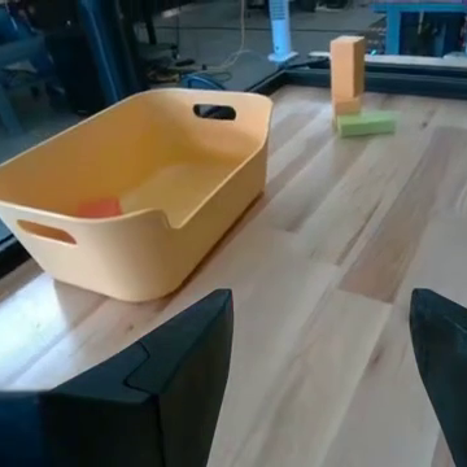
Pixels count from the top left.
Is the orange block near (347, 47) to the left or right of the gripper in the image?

right

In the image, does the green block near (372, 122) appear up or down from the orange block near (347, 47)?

down

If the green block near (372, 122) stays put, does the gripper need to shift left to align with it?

no

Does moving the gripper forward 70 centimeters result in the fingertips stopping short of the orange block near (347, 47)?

no

